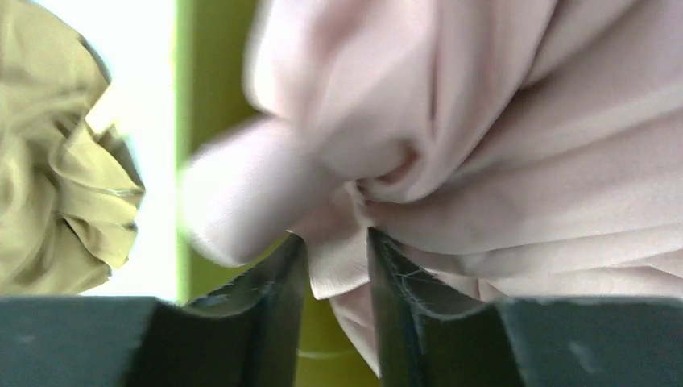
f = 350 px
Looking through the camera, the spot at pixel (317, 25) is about 86mm away.
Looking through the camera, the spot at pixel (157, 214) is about 384mm away.
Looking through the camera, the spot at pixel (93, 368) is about 30mm away.
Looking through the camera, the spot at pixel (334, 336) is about 186mm away.
